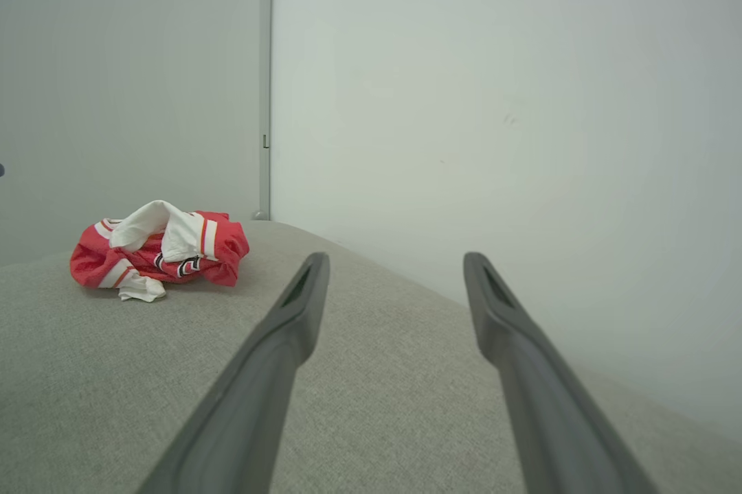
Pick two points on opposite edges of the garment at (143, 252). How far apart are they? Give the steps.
Actual size ≈ 19.7 cm
Opposite edges: (69, 266), (244, 234)
Size in pixels = √((244 − 69)² + (266 − 234)²) = 178 px
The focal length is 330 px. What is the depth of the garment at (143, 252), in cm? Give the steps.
Depth = focal length × actual size ÷ size in pixels = 330 × 19.7 ÷ 178 = 36.5 cm
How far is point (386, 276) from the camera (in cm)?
51.5
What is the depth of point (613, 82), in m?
0.454
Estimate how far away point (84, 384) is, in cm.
24.8
